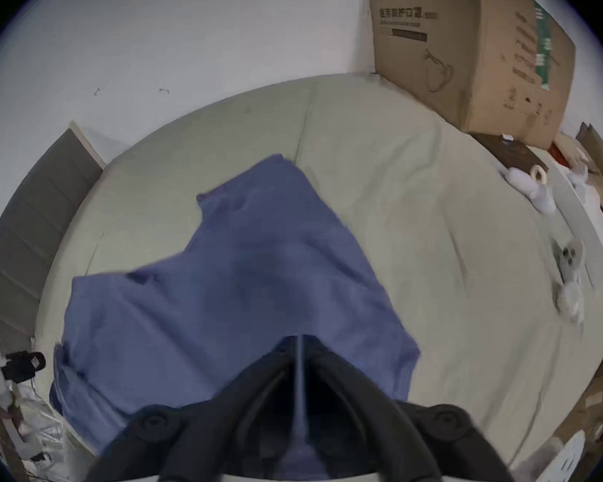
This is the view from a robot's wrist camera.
**0.1 m — is the point at x=214, y=282 closer than that to the camera?
[a] No
[b] Yes**
a

**How far is the point at x=132, y=179 away from the point at x=203, y=195?
[a] 0.71 m
[b] 0.21 m
[c] 0.39 m**
c

**distance from the point at x=378, y=186 to the point at x=338, y=339?
[a] 0.21 m
[b] 0.12 m**
a

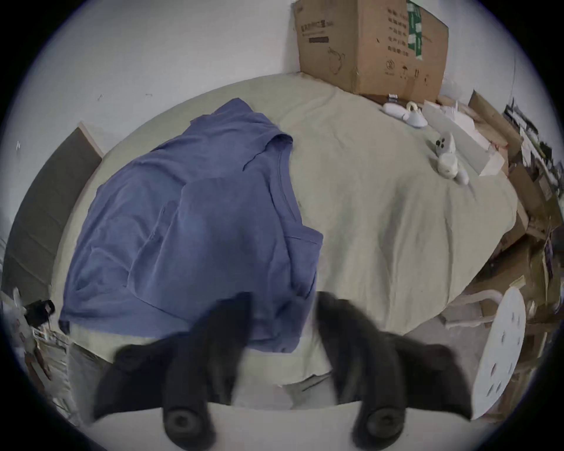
**0.044 m — is the point at x=306, y=367 closer than that to the camera?
[a] No
[b] Yes**
a

**How far is the point at x=385, y=241 away from the point at x=306, y=367?
[a] 0.65 m
[b] 0.15 m
[c] 0.07 m
[d] 0.31 m**
b

**distance from the point at x=181, y=178 to the point at x=189, y=228?
[a] 0.09 m
[b] 0.20 m**
a

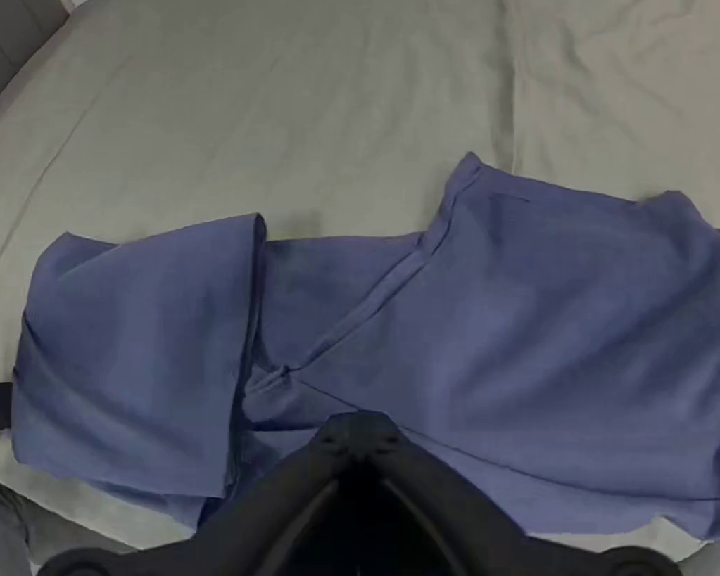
**0.11 m — is the point at x=639, y=129 closer than that to the camera?
[a] Yes
[b] No**
b

**How far is the point at x=234, y=560 away from the point at x=356, y=246?
[a] 0.08 m
[b] 0.39 m
[c] 0.18 m
[d] 0.84 m**
c

**distance from the point at x=544, y=572 to the point at x=297, y=461?
[a] 0.06 m
[b] 0.18 m
[c] 0.08 m
[d] 0.12 m**
a

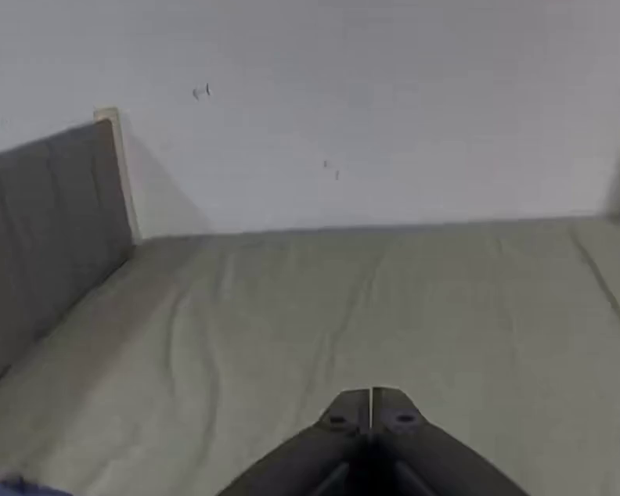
**0.5 m — is the point at x=609, y=157 closer than that to the camera?
[a] No
[b] Yes**
a

**How far is the point at x=471, y=198 away from the point at x=164, y=414?
[a] 0.93 m
[b] 0.09 m
[c] 0.19 m
[d] 0.42 m**
a

**distance from the point at x=541, y=159 to the point at x=502, y=163?
[a] 0.12 m
[b] 0.08 m**
a

